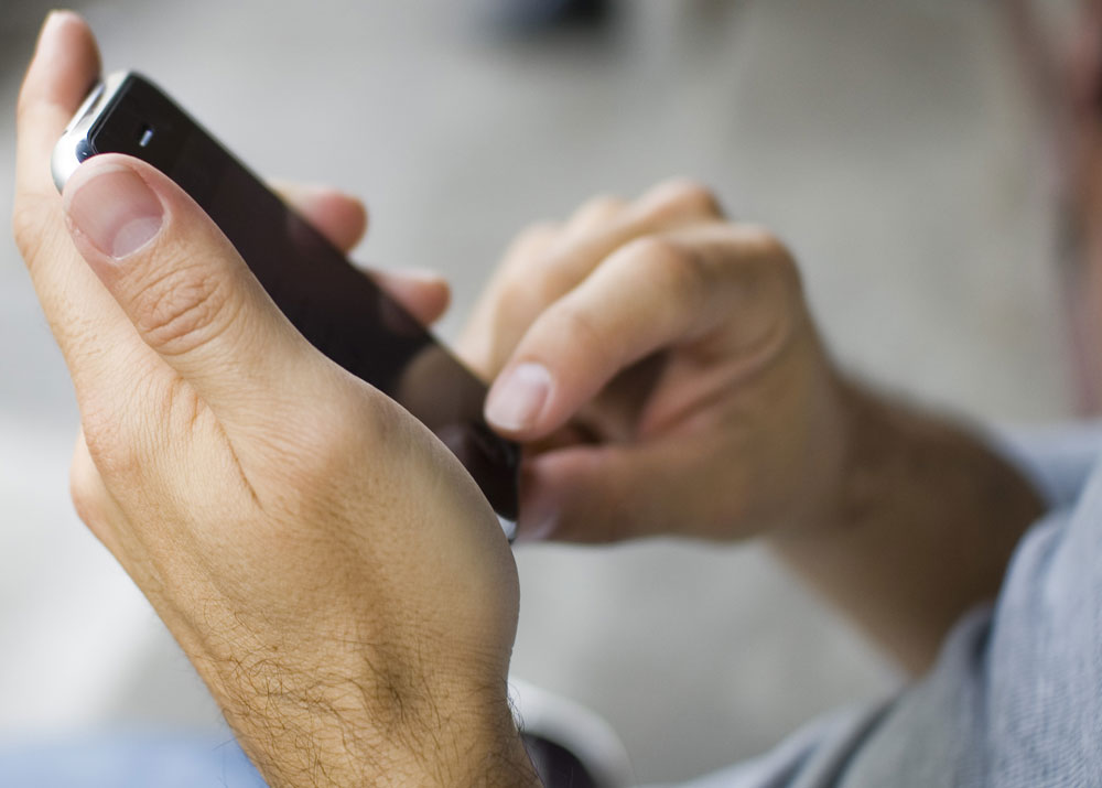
length of the mobile phone at <302, 273> (cm) ... 10
